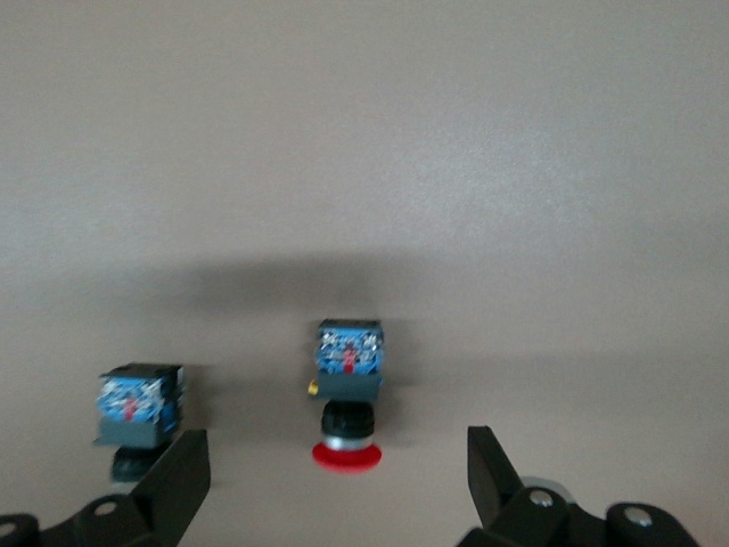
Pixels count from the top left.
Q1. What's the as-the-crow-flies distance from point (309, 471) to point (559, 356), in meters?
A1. Around 0.163 m

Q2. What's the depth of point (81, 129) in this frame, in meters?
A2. Around 0.251 m

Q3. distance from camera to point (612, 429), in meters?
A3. Around 0.254 m

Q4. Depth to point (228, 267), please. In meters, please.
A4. Around 0.255 m

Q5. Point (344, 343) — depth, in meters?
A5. Around 0.233 m

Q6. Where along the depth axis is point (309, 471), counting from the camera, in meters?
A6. Around 0.265 m

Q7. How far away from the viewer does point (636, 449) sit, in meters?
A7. Around 0.255 m

